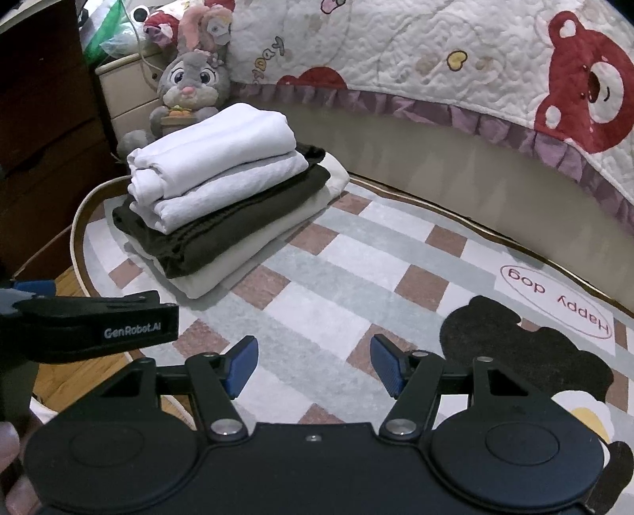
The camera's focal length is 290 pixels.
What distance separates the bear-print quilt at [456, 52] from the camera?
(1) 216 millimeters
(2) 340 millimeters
(2) 340 millimeters
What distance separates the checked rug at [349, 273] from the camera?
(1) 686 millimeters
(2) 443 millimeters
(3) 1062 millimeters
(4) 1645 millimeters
(2) 443 millimeters
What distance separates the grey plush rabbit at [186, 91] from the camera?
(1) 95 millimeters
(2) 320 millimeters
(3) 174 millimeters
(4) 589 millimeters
(4) 589 millimeters
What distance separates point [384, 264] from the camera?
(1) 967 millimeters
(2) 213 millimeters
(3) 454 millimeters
(3) 454 millimeters
